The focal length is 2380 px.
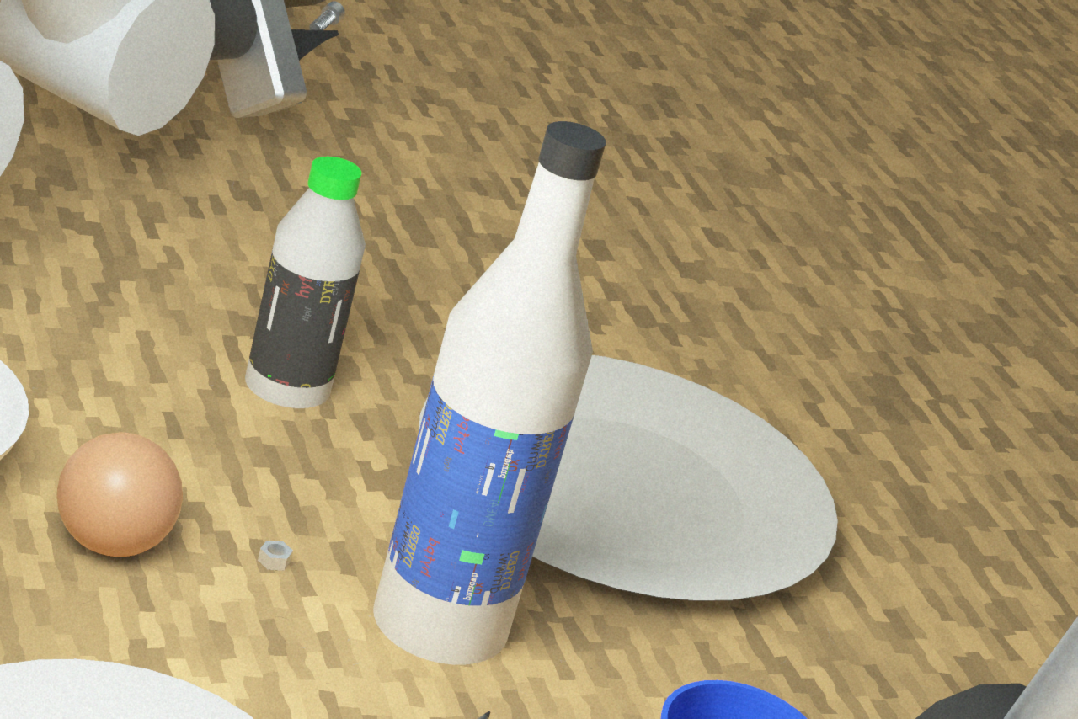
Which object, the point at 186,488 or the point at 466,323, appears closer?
the point at 466,323

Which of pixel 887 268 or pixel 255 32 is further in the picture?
pixel 887 268

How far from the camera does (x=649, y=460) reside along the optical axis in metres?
1.51

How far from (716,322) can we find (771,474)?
0.21 metres

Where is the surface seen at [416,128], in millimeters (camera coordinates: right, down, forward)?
(-96, -180, 1859)

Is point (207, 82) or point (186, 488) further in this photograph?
point (207, 82)

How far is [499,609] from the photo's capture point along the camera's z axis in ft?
4.18

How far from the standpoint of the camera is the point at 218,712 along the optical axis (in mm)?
1178

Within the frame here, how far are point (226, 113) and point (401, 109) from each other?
0.501 ft

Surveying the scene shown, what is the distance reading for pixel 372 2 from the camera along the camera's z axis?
205.8 centimetres

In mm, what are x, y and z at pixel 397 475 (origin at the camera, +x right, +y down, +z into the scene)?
(-84, 69, 1428)

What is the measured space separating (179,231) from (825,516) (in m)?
0.48

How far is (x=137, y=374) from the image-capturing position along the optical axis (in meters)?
1.45

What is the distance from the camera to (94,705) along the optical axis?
3.826ft

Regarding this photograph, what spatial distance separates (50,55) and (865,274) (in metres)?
0.65

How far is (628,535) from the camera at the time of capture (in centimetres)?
142.5

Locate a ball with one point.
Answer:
(120,494)

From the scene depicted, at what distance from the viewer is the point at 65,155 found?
1.68m

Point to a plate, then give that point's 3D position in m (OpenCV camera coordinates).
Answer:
(680, 492), at (0.088, 0.083, 1.482)
